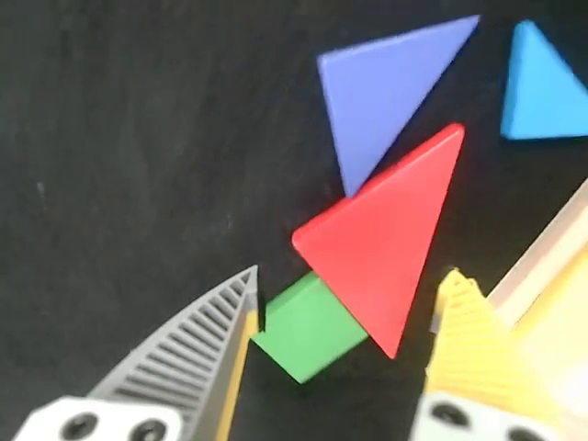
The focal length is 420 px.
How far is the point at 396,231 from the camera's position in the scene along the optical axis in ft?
0.478

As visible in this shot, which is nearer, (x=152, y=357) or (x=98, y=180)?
(x=152, y=357)

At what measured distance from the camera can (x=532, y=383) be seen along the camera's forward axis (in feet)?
0.267

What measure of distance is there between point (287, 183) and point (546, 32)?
9.3cm

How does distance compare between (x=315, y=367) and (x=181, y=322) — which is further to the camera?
(x=315, y=367)

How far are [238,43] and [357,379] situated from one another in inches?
5.65

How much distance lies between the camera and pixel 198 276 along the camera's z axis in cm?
16.2

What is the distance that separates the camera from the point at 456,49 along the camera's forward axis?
128 mm

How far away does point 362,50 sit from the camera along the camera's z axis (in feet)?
0.410

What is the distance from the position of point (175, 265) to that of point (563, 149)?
5.65 inches

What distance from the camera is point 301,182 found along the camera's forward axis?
0.147m

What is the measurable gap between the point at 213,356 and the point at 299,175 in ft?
0.241

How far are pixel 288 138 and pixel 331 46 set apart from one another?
31mm

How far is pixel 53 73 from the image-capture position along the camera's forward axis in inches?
5.24

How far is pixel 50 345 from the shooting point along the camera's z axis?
0.175m

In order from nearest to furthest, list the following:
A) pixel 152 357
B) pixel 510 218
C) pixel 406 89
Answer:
pixel 152 357
pixel 406 89
pixel 510 218

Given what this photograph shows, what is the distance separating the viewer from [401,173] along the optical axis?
0.447 feet

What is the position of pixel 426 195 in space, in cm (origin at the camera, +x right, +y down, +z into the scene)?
(4.8, -0.7, 14.1)

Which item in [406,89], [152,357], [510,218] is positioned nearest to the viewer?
[152,357]

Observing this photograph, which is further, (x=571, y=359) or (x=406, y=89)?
(x=571, y=359)

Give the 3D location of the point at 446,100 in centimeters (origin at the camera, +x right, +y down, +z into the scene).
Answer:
(5.3, -3.7, 13.6)

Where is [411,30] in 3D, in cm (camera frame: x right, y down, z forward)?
(3.9, -5.6, 12.8)
